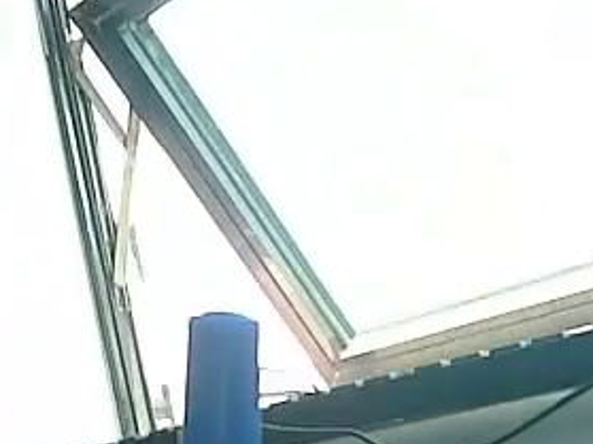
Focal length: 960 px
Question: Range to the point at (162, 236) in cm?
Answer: 74 centimetres

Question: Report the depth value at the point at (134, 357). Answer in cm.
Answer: 68 centimetres

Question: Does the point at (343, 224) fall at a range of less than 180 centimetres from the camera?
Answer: yes

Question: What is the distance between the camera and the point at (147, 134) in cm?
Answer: 74 centimetres

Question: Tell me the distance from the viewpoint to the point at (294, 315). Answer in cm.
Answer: 73 centimetres

